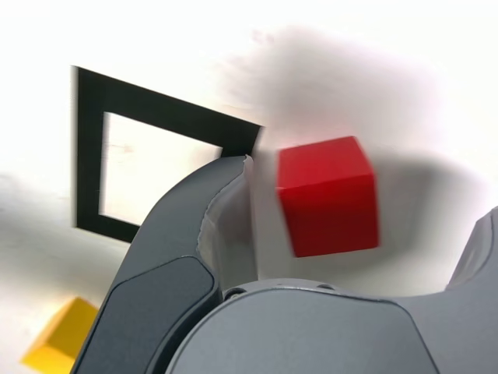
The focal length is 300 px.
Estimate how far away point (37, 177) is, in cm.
18.3
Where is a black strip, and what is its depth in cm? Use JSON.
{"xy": [101, 93], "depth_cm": 15.3}
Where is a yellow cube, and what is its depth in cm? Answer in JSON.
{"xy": [52, 354], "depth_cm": 20.8}
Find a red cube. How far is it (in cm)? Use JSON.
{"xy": [325, 178], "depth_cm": 12.2}
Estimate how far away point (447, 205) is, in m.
0.167
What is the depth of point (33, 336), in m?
0.273
